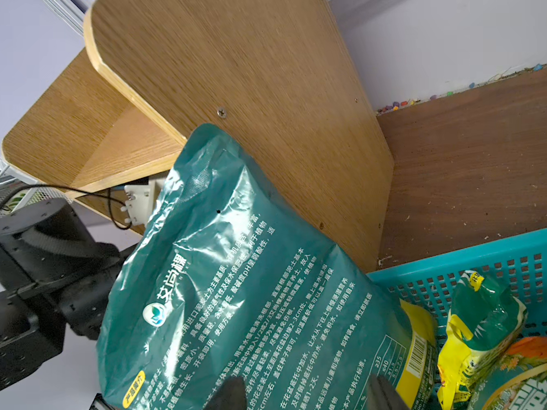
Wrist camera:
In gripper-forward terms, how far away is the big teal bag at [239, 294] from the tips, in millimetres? 102 millimetres
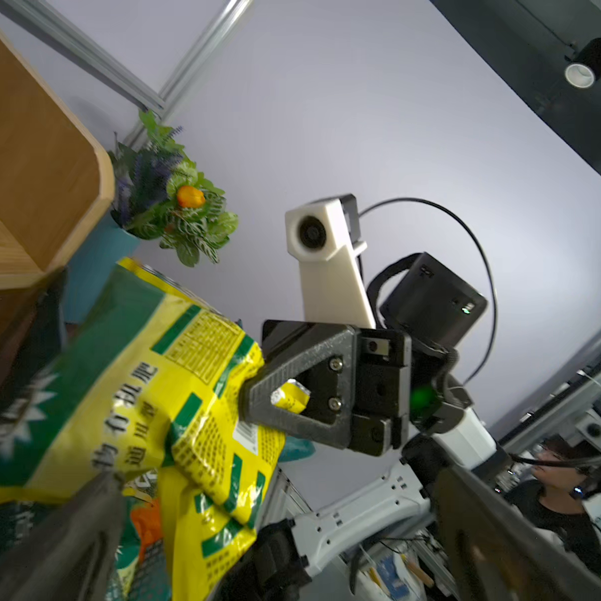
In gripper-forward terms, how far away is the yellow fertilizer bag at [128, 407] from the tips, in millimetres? 29 millimetres
